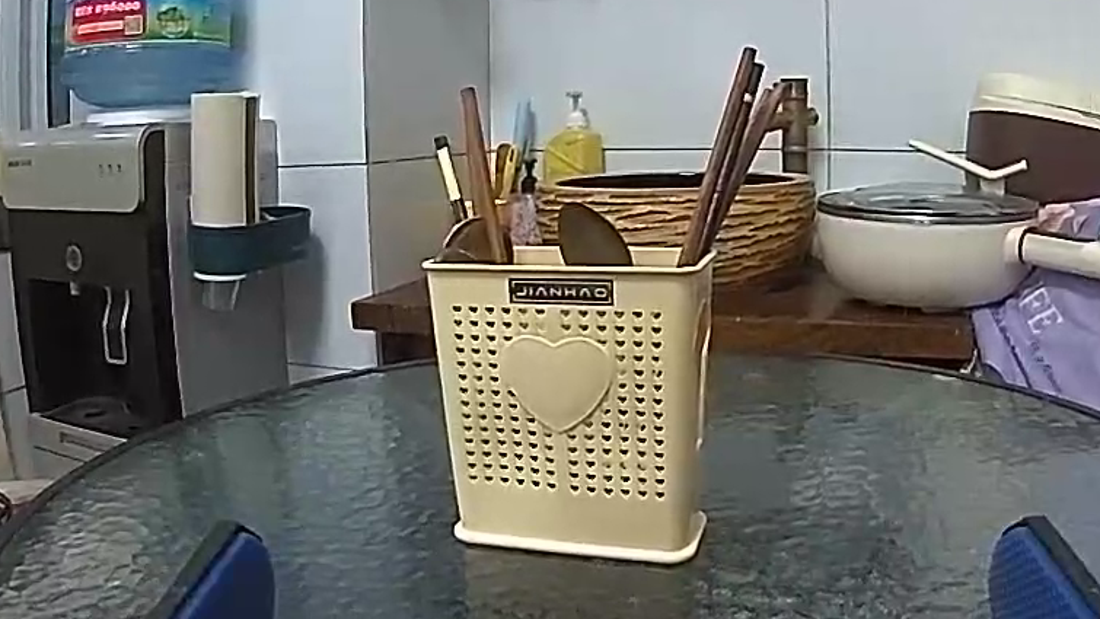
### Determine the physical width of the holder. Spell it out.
fourteen centimetres

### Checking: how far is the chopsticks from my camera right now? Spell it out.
forty-seven centimetres

